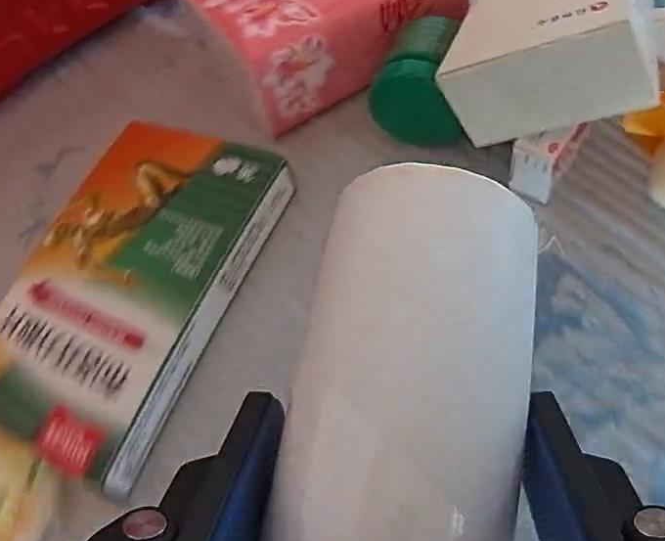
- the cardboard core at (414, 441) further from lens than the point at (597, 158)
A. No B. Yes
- A. No
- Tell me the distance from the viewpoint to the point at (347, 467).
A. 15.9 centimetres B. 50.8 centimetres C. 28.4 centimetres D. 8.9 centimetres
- D. 8.9 centimetres
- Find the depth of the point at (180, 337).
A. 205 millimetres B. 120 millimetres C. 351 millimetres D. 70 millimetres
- A. 205 millimetres
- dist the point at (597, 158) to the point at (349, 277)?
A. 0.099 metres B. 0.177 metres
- B. 0.177 metres
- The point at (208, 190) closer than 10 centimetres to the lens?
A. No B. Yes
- A. No
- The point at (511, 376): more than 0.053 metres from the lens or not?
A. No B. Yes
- B. Yes
